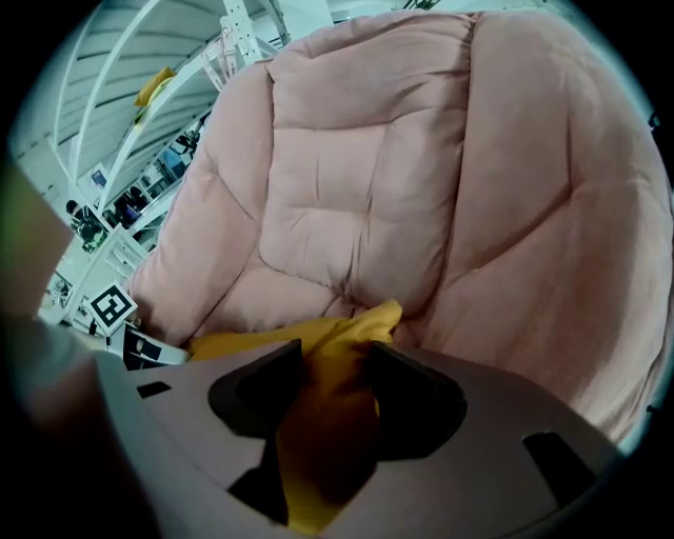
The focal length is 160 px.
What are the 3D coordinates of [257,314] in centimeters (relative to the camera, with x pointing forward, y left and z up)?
(27.9, 15.3, -9.0)

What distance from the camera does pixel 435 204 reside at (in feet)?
0.520

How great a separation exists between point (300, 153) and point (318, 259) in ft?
0.642

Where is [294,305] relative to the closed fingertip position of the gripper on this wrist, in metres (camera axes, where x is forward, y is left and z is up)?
(0.176, 0.072, -0.018)

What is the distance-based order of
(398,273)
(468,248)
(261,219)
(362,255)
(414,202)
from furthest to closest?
(261,219), (362,255), (398,273), (414,202), (468,248)

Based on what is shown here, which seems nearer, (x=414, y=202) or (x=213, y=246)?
(x=414, y=202)

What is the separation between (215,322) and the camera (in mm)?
269

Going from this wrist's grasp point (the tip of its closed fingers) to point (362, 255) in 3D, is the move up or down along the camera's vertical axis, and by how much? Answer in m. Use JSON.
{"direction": "up", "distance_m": 0.071}

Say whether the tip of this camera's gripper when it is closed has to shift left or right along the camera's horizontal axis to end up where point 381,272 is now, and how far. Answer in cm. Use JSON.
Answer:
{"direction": "right", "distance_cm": 6.8}

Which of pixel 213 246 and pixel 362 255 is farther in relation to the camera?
pixel 213 246

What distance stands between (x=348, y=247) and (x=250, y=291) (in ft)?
0.714

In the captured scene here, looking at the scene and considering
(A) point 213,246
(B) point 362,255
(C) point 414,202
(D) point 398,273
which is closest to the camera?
(C) point 414,202

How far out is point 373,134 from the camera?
0.191 meters

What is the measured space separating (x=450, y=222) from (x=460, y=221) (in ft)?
0.057

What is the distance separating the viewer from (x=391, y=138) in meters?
0.172

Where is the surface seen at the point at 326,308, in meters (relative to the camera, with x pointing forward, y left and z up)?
(0.273, 0.018, -0.074)

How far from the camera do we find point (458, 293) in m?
0.130

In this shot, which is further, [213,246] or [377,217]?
[213,246]

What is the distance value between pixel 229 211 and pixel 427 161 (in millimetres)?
353

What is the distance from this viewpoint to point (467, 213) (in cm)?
13.0

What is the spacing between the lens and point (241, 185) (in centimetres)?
27.9

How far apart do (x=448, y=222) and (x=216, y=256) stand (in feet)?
1.269

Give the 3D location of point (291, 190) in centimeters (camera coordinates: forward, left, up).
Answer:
(27.3, 8.6, 14.4)

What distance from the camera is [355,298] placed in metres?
0.264

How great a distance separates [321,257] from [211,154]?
31.3 centimetres

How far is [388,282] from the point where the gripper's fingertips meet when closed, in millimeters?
133

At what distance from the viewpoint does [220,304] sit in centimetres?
28.4
